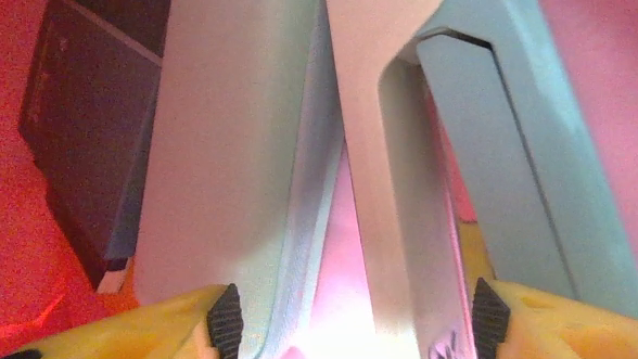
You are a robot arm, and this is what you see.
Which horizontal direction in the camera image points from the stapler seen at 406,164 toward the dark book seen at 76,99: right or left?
Left.

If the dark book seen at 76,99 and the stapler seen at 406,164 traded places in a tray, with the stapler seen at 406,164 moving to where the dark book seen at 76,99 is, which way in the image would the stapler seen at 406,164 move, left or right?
Left.

